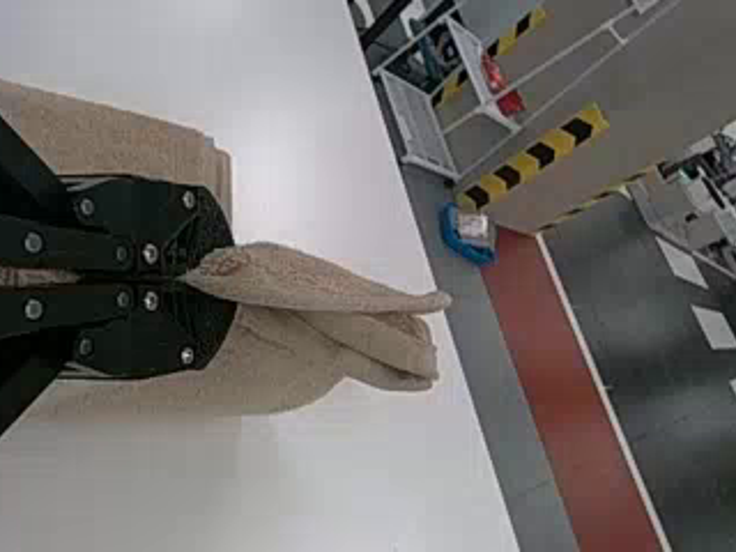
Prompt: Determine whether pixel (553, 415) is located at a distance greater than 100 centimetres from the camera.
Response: yes

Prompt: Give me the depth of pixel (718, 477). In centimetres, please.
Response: 366.5 centimetres

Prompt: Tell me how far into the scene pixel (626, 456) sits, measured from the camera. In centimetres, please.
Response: 271.3 centimetres

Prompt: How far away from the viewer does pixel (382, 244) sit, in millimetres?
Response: 550 millimetres

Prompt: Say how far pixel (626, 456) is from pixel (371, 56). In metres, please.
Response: 2.637 metres

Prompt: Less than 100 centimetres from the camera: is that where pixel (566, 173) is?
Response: no

